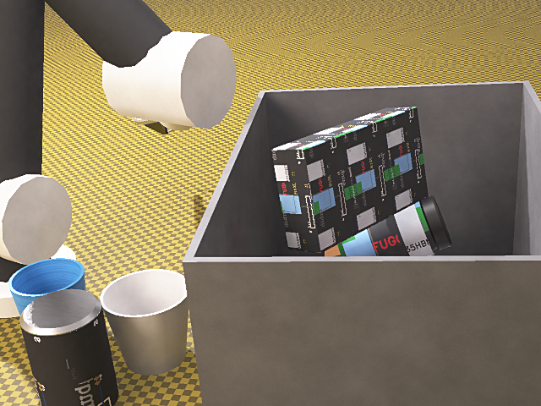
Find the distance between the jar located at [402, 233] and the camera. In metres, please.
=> About 0.774 m.
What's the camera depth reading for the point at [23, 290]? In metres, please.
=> About 0.809 m.
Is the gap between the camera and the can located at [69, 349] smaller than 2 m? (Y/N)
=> Y.
